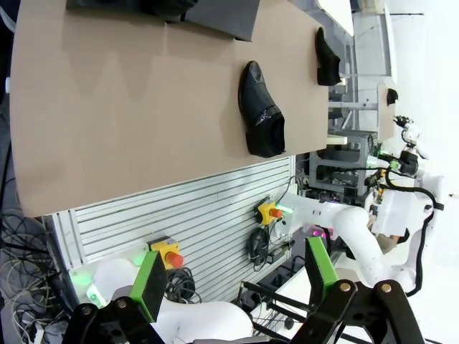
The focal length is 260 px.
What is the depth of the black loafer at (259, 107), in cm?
73.1
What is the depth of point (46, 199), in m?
0.371
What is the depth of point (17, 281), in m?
0.940
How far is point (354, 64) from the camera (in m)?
3.576
